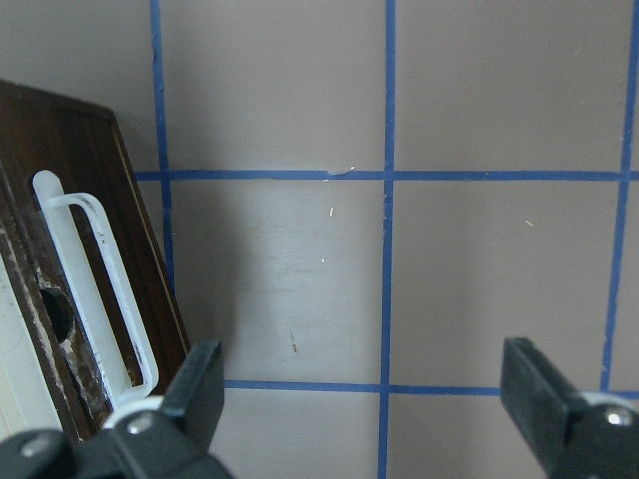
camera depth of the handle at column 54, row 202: 0.332m
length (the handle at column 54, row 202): 0.161m
